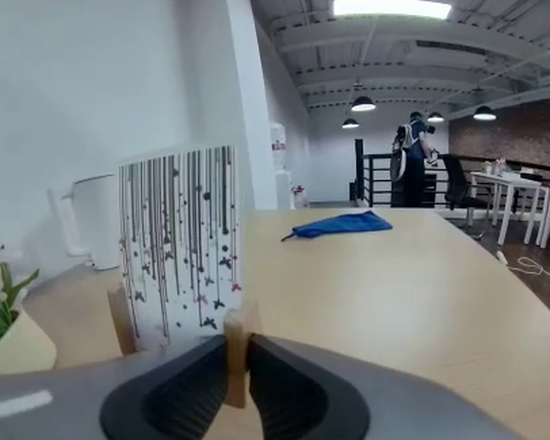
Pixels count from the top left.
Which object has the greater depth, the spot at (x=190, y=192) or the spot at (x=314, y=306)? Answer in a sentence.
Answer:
When the spot at (x=190, y=192) and the spot at (x=314, y=306) are compared by camera distance, the farther is the spot at (x=314, y=306).
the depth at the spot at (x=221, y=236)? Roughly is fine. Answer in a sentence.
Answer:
The distance between the lens and the spot at (x=221, y=236) is 101 mm.
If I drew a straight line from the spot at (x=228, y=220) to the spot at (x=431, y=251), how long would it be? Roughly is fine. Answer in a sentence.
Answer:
The real-world distance between the spot at (x=228, y=220) and the spot at (x=431, y=251) is approximately 450 mm.
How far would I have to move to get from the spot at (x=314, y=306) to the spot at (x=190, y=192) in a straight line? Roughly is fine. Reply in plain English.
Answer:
Straight-line distance, the spot at (x=314, y=306) to the spot at (x=190, y=192): 225 mm.
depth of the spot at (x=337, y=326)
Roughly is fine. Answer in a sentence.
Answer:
Along the camera's viewing axis, the spot at (x=337, y=326) is 218 mm out.
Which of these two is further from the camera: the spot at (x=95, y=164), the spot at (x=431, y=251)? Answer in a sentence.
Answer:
Between the spot at (x=95, y=164) and the spot at (x=431, y=251), the one lying at greater depth is the spot at (x=95, y=164).
